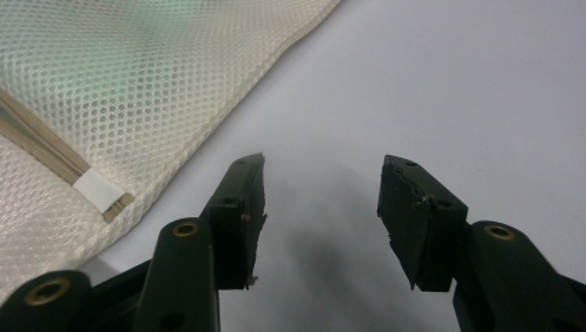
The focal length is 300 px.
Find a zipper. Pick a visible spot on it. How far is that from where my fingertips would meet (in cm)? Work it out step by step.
Where the fingertips would meet: at (316, 183), depth: about 11.2 cm
Zipper: at (22, 127), depth: about 14.3 cm
Forward = object depth - fingertip depth = 14.3 - 11.2 = 3.1 cm
Right of the fingertips: about -13.8 cm
Down from the fingertips: about -2.5 cm
Total distance = sqrt(forward^2 + right^2 + down^2) = sqrt(3.1^2 + (-13.8)^2 + (-2.5)^2) = 14.4 cm
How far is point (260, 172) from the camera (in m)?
0.10
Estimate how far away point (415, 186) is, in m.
0.08
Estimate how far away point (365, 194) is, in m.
0.15
